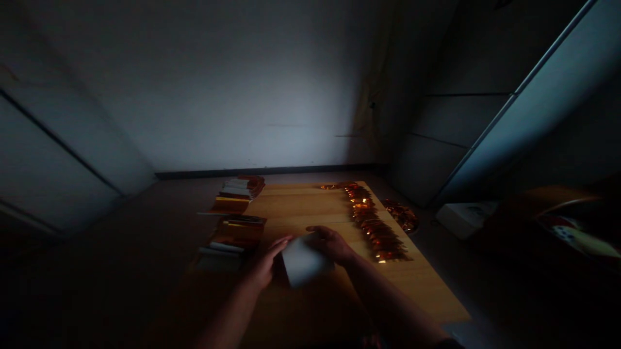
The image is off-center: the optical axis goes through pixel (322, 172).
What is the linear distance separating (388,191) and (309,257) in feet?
4.134

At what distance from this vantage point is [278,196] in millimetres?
647

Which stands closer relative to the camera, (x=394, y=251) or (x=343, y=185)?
(x=394, y=251)

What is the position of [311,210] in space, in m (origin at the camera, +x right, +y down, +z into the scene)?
(-0.039, 0.186, 0.557)

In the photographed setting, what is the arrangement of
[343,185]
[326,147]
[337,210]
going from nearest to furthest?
[337,210], [343,185], [326,147]

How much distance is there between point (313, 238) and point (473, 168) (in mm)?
1148

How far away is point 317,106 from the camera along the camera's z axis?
4.723 ft

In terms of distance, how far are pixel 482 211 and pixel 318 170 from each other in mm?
1524

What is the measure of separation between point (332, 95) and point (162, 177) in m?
2.092

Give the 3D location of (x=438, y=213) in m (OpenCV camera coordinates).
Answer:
(0.864, 0.403, 1.139)

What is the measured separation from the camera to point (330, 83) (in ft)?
4.325

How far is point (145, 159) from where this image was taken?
1.402 metres

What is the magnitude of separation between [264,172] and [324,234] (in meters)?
1.636

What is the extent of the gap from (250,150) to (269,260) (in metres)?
1.579

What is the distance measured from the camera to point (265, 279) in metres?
0.306

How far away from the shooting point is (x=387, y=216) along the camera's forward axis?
21.65 inches

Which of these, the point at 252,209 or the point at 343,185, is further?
the point at 343,185

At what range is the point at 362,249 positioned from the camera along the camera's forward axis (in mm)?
419

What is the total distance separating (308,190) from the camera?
706 millimetres

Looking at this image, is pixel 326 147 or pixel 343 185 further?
pixel 326 147

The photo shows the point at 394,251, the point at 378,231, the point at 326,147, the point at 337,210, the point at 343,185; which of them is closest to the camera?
the point at 394,251

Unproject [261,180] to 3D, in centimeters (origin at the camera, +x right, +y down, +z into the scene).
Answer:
(-27.2, 4.8, 67.7)

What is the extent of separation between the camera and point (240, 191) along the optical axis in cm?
57.6
